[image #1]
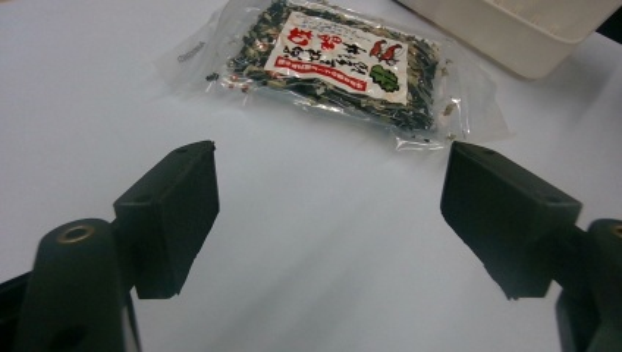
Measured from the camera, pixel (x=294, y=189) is 21.3 centimeters away.
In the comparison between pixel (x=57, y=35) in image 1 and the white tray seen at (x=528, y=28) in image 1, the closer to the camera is pixel (x=57, y=35) in image 1.
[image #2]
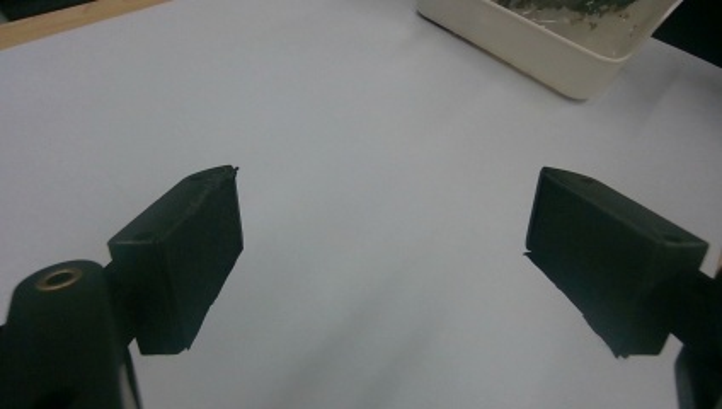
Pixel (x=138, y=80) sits 29.3 centimeters from the camera.
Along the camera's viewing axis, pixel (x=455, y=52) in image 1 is 32.4 centimeters out.
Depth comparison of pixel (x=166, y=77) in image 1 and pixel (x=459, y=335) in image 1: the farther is pixel (x=166, y=77) in image 1.
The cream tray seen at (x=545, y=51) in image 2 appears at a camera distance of 34.1 centimeters.
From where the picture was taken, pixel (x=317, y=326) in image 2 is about 19.5 centimeters away.
